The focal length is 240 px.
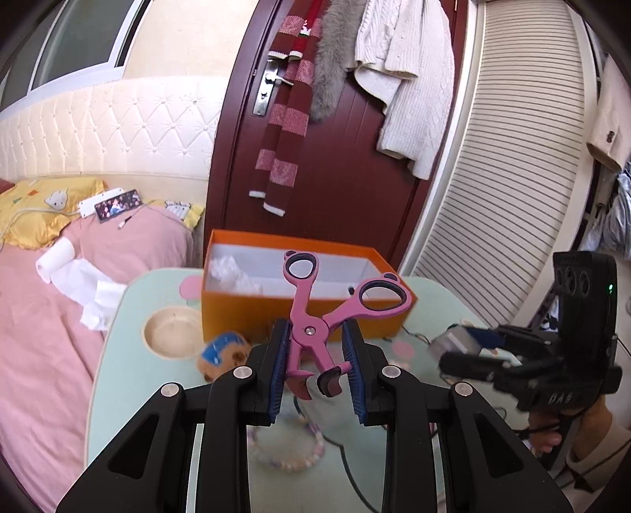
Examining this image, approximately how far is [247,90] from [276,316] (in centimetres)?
69.5

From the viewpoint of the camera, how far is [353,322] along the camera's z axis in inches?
4.43

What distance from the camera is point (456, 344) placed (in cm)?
18.1

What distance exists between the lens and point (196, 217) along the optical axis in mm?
687

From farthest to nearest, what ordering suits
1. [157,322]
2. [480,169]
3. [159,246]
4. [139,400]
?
[480,169] → [159,246] → [157,322] → [139,400]

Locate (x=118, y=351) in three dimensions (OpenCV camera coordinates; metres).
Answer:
(-0.192, 0.086, 0.170)

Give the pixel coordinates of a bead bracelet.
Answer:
(287, 446)

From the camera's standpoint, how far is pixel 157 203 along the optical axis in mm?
608

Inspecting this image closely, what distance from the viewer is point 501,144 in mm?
553

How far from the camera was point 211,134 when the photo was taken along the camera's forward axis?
0.62 metres

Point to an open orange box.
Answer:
(246, 312)

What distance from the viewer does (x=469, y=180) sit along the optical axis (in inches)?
27.89

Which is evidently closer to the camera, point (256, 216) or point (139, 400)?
point (139, 400)

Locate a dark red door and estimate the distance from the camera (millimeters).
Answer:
(347, 166), 775 millimeters

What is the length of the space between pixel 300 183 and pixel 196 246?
421 mm

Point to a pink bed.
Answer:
[43, 315]

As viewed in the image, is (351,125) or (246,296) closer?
(246,296)

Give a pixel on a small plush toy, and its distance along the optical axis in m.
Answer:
(222,355), 0.182 m

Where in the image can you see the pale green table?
(130,379)

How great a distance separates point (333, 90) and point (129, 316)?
2.304 ft

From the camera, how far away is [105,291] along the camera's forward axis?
0.28 meters

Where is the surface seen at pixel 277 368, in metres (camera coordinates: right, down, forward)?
(-0.013, 0.038, 0.082)

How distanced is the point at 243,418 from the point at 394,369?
0.05 meters
